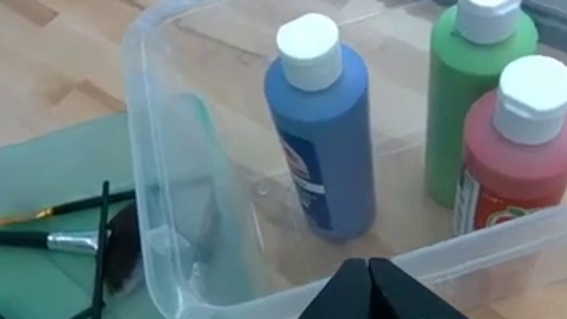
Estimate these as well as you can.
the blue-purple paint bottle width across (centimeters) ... 4.7
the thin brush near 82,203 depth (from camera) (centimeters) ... 39.1
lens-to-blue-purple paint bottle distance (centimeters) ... 23.6
